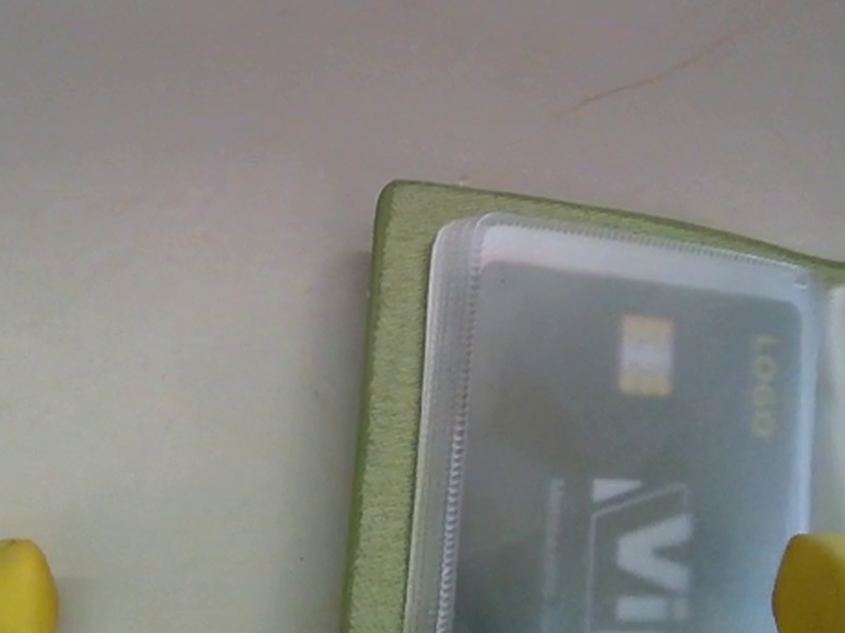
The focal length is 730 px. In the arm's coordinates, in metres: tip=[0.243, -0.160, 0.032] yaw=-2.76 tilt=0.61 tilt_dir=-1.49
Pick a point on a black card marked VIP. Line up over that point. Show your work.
Black card marked VIP: at (650, 549)
Going straight down, the gripper lands at: (411, 574)
Gap right in the picture: about 0.033 m
Gap up in the picture: about 0.002 m
Picture right, in the arm's axes = (cos(yaw), sin(yaw)) = (cos(-2.76), sin(-2.76)) = (-0.928, -0.372)
Picture up, in the arm's axes = (-sin(yaw), cos(yaw)) = (0.372, -0.928)
Move = gap right * picture right + gap up * picture up = 0.033 * (-0.928, -0.372) + 0.002 * (0.372, -0.928) = (-0.030, -0.014) m
Target = tip + move = (0.243, -0.160) + (-0.030, -0.014) = (0.213, -0.174) m
Distance to move = sqrt((-0.030)^2 + (-0.014)^2) = 0.033 m
Lined up before the move (within 0.02 m)? 0.033 >= 0.02, so no
